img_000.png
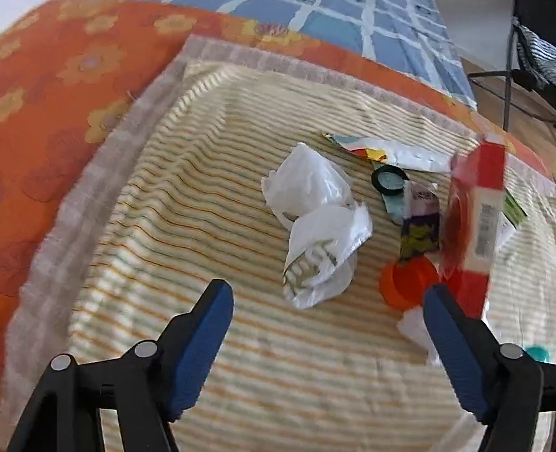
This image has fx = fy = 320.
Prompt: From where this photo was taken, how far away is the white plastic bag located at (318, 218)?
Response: approximately 20.0 cm

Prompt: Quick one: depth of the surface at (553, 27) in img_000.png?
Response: approximately 80.9 cm

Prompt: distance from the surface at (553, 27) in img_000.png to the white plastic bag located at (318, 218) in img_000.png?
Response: approximately 160.9 cm

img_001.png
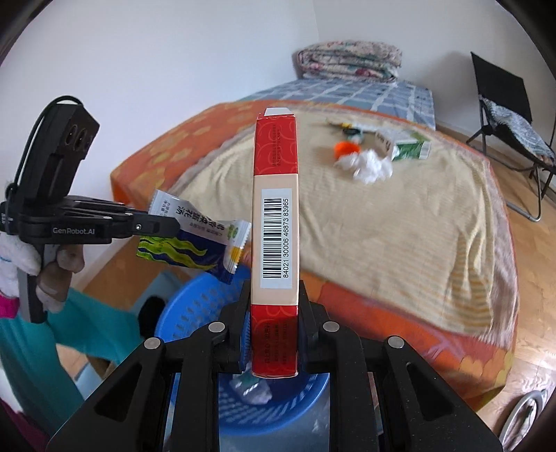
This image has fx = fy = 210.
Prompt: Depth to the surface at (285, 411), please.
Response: approximately 19.8 cm

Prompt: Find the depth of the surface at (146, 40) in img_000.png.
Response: approximately 38.4 cm

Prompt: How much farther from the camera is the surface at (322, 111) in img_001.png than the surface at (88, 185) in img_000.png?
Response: 29.6 cm

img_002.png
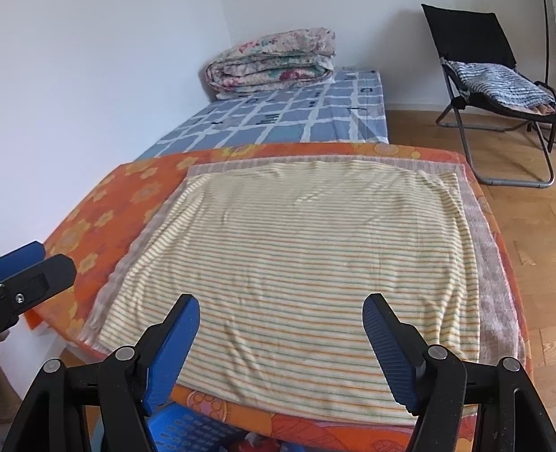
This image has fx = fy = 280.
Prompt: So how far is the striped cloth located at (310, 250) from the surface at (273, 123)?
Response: approximately 67.6 cm

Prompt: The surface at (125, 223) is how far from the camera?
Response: approximately 59.7 cm

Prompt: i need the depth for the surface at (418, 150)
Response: approximately 59.9 cm

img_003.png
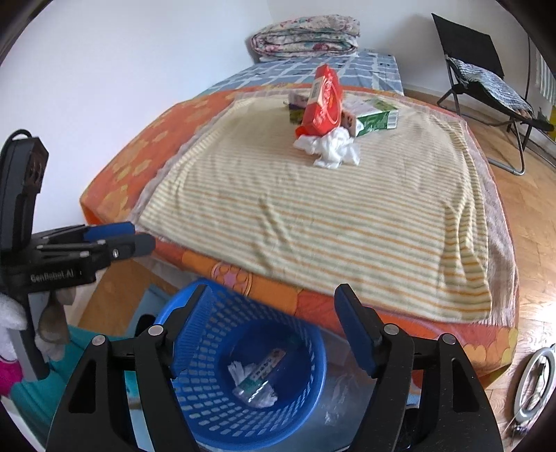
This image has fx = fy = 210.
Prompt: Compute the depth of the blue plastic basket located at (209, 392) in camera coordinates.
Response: approximately 30.0 cm

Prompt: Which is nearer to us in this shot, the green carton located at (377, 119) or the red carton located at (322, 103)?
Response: the red carton

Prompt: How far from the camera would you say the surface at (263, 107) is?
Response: approximately 46.2 cm

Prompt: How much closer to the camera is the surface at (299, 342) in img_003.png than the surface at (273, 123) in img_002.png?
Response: 54.8 cm

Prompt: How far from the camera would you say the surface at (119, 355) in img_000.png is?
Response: approximately 18.3 cm

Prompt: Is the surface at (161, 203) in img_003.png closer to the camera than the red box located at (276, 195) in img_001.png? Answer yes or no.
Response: no

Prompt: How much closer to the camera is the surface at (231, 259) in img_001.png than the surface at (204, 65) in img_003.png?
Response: 70.3 cm

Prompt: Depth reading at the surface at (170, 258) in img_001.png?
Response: approximately 18.4 cm

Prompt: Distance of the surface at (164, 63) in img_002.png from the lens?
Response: approximately 112.9 cm

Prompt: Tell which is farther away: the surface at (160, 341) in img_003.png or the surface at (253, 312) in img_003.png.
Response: the surface at (253, 312) in img_003.png

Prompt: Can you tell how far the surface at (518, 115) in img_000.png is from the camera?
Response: approximately 120.0 cm

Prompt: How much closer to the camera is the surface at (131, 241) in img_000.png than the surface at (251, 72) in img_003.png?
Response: 75.7 cm

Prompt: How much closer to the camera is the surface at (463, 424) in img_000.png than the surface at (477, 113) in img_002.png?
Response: 124.0 cm

